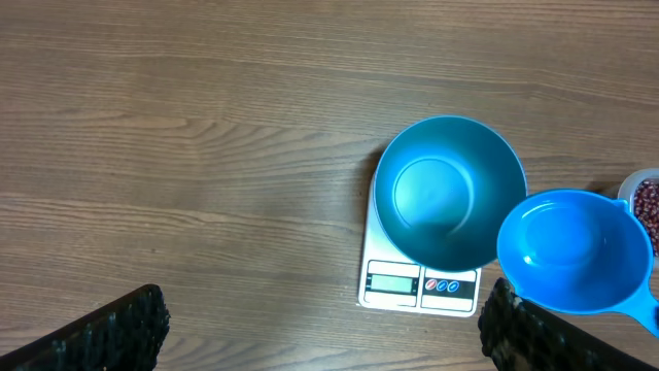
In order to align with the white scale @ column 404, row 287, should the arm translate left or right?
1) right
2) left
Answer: 1
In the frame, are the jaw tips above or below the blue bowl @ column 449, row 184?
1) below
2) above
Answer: 1
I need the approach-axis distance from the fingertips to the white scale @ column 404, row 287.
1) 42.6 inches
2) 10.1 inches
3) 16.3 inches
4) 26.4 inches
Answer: 2
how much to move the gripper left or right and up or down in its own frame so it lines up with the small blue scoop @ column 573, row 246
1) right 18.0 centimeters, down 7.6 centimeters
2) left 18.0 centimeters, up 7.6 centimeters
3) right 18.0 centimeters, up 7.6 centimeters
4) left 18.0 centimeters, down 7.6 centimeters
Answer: 1
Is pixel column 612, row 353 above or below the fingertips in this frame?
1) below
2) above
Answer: 1
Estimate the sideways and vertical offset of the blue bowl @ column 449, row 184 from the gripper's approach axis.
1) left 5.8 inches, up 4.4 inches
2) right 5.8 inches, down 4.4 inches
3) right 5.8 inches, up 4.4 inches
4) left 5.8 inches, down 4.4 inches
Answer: 2
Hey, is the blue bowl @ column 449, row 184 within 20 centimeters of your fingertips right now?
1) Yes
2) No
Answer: 2
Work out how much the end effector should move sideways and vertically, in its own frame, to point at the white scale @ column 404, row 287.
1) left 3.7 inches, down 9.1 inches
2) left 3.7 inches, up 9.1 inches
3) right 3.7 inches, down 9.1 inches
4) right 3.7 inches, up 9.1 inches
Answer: 3
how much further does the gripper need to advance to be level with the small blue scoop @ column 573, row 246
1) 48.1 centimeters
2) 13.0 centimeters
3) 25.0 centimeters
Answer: 2
